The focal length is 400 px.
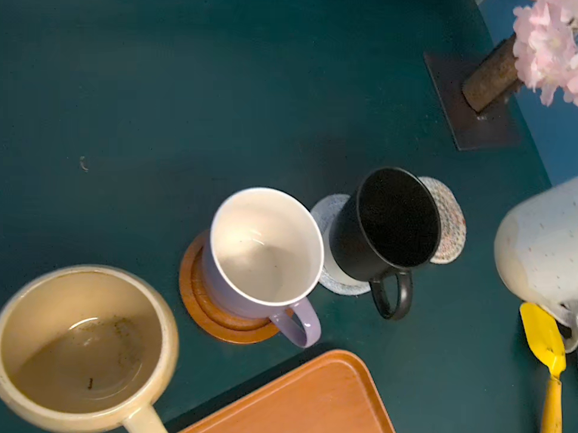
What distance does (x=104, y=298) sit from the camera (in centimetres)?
30.0

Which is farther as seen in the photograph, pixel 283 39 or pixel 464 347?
pixel 283 39

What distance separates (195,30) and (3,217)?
0.239m

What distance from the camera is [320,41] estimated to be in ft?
1.649

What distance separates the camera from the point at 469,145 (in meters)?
0.534

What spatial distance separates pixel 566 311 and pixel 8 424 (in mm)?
434

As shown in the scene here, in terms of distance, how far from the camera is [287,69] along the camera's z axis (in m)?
0.474

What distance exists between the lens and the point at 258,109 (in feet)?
1.461

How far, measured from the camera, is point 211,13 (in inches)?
18.29

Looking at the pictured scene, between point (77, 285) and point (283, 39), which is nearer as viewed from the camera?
point (77, 285)

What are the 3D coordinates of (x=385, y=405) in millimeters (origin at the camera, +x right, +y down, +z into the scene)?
(98, 182, 383)

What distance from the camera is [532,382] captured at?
445 millimetres

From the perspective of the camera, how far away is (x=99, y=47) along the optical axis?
0.413m

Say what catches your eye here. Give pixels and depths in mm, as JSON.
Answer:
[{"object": "speckled cream cup", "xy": [577, 235], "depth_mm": 248}, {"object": "brown wood coaster", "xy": [203, 305], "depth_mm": 356}]

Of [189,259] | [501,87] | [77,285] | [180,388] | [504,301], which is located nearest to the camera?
[77,285]

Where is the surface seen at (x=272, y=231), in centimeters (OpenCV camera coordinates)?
(-1.2, 1.4, 35.6)

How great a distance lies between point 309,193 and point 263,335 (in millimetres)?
148

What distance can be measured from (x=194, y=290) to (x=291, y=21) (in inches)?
12.47
